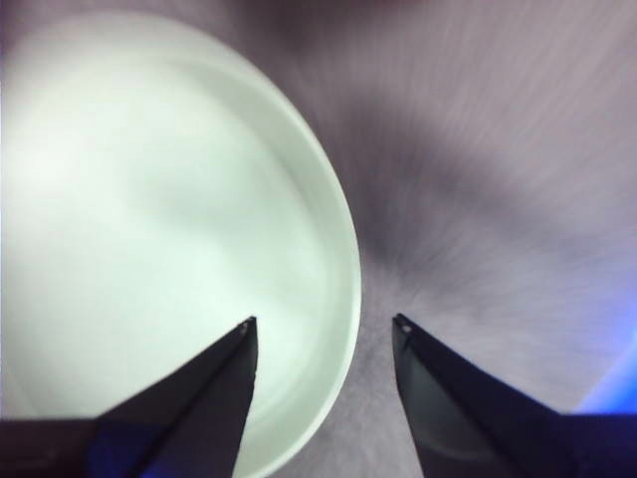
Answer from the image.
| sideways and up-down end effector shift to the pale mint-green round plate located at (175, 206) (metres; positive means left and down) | (0.07, -0.01) |
